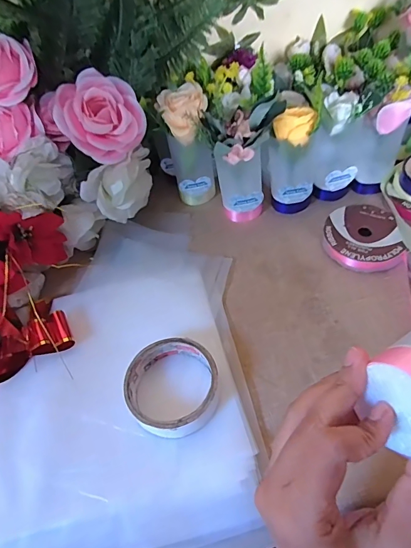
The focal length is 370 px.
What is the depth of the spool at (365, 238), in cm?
44.9
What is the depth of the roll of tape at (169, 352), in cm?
34.6
